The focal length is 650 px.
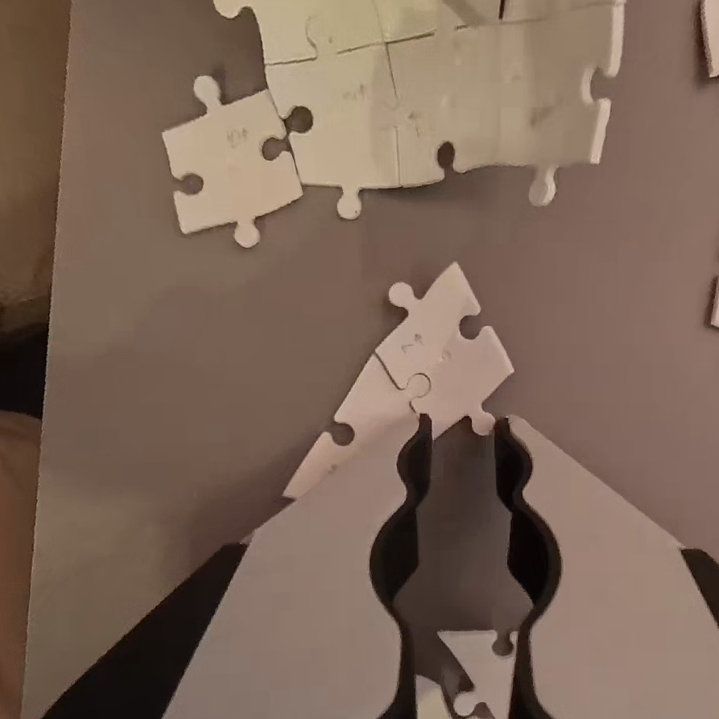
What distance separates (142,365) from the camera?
0.579 ft

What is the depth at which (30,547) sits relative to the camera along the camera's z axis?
0.842ft

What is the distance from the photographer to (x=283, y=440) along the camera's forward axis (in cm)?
16.7

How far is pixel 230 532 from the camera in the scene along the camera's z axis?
0.168 metres

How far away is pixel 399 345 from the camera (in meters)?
0.162

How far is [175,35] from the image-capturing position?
0.593 feet

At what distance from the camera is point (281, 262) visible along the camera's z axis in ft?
0.562

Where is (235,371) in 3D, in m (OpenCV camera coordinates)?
(-0.029, 0.006, 0.172)

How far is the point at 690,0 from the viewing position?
15.6 cm

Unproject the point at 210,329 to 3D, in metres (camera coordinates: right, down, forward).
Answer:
(-0.035, -0.004, 0.174)

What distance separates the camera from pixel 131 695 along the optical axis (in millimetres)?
71
